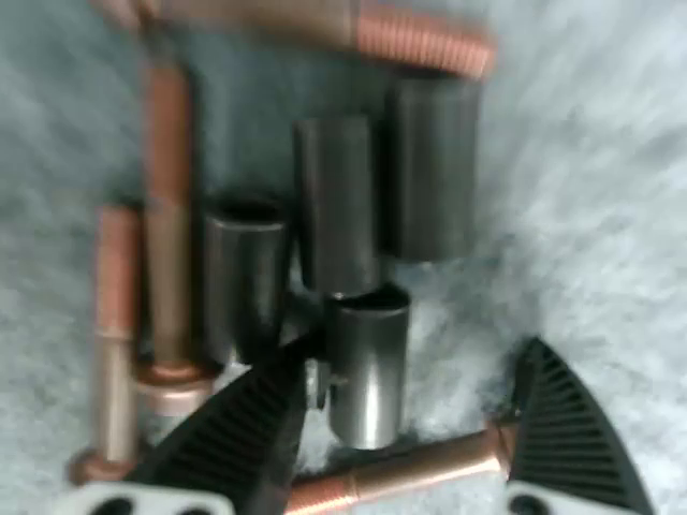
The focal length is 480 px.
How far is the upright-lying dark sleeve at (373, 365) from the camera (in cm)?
10.6
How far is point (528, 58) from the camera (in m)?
0.092
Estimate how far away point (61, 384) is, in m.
0.118
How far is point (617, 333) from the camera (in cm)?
11.2
